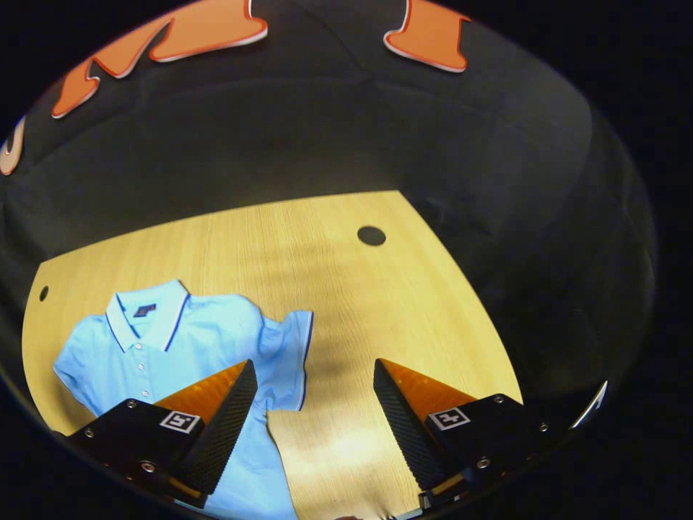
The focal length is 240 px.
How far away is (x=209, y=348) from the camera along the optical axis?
9.34 inches

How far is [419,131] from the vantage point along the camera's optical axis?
351 millimetres

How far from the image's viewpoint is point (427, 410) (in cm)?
7.6

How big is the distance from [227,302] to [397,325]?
0.24 meters

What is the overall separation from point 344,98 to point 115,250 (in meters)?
0.58

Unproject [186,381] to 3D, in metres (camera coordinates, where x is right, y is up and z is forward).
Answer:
(-0.189, -0.172, 0.194)

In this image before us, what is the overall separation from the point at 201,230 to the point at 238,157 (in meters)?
0.18

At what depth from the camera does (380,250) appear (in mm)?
400

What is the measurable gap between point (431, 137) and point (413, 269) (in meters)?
0.29

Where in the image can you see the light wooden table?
(351, 303)

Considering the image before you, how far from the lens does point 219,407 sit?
7.1 cm

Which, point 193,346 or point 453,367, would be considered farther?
point 453,367

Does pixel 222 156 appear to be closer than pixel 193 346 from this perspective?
No

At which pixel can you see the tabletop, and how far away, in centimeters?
[371, 236], 42.1 centimeters

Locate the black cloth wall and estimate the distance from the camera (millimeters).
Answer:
[308,136], 319 millimeters

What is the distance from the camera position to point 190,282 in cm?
30.3

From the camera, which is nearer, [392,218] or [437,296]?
[437,296]

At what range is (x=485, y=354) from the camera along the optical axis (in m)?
0.28

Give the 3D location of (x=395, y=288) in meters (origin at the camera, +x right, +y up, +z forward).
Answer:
(0.076, -0.049, 0.348)

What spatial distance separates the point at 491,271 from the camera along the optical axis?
636 millimetres
